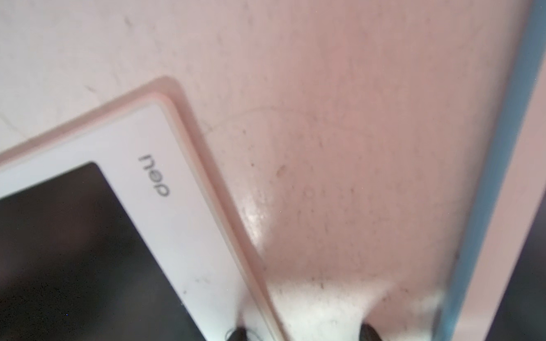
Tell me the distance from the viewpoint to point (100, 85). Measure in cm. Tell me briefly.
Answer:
Relative to the camera, point (100, 85) sits at a depth of 7.7 cm.
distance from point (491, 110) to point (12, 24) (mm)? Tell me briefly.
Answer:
Point (12, 24) lies at a distance from point (491, 110) of about 112 mm.
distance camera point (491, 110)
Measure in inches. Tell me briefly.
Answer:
Seen from the camera, point (491, 110) lies at a depth of 2.2 in.
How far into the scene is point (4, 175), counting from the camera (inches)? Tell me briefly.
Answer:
Point (4, 175) appears at a camera distance of 3.6 in.
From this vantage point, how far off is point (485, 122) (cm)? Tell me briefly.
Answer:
Point (485, 122) is at a depth of 5.6 cm.
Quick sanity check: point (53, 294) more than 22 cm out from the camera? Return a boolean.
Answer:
False
